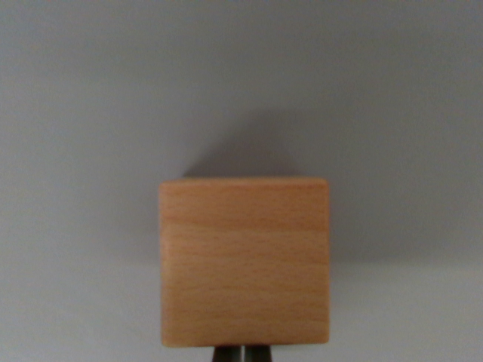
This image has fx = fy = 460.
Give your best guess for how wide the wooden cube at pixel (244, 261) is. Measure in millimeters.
Approx. 43 millimeters
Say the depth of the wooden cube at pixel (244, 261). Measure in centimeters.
Approx. 11.8 centimeters
